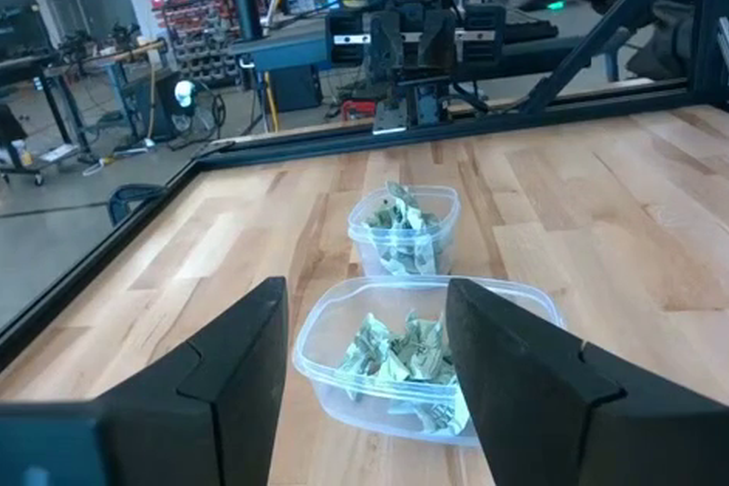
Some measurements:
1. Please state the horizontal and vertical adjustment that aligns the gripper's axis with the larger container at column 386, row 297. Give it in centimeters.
2.9 centimeters to the right; 10.2 centimeters down.
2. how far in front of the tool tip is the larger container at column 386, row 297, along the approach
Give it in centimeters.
18.1 centimeters.
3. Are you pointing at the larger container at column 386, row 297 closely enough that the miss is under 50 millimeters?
Nope.
